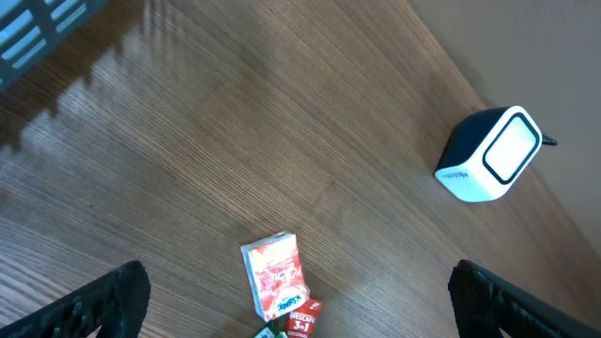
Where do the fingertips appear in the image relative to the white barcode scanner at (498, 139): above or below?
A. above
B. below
B. below
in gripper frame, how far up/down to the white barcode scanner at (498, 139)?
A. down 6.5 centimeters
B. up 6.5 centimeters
A. down 6.5 centimeters
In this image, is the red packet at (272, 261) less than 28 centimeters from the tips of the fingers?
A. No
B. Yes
B. Yes
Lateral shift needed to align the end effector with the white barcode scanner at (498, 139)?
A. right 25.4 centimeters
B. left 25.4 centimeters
A. right 25.4 centimeters
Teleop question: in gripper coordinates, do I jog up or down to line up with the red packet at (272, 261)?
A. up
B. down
B. down
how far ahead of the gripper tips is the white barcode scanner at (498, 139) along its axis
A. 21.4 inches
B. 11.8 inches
B. 11.8 inches
